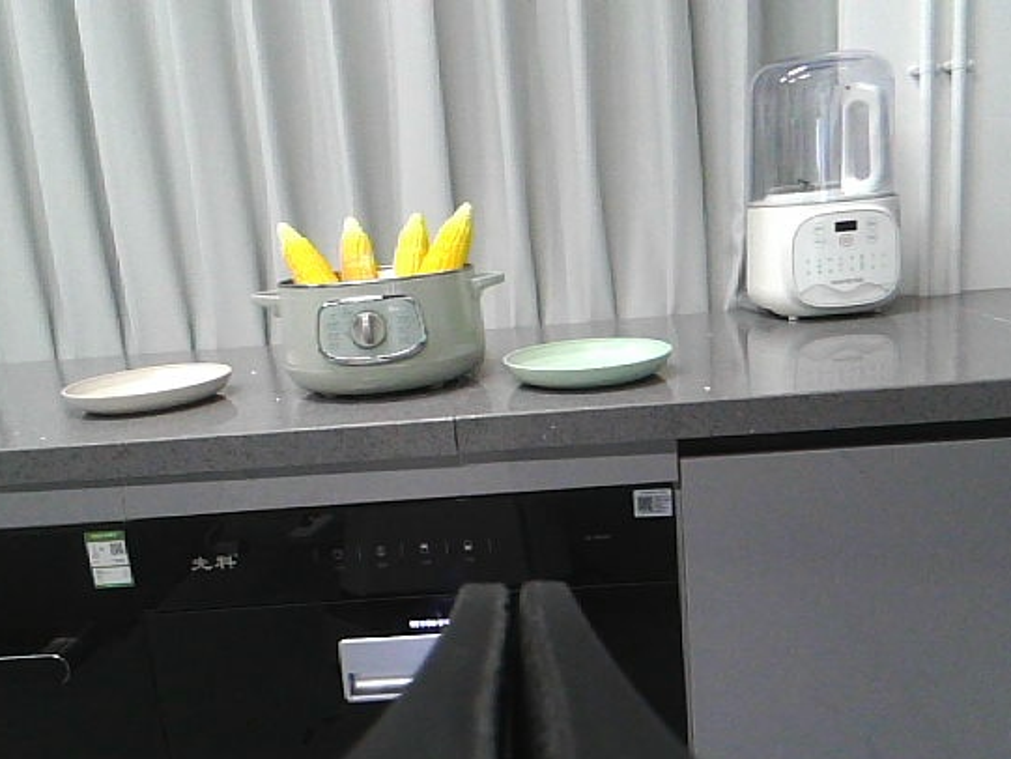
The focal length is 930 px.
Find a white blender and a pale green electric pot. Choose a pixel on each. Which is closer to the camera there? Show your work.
White blender: pixel (821, 189), depth ≈ 136.3 cm
Pale green electric pot: pixel (378, 333), depth ≈ 102.5 cm
Depths: 102.5 < 136.3
Answer: pale green electric pot
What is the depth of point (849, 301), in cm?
134.0
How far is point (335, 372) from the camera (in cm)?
104.9
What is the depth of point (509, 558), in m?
1.01
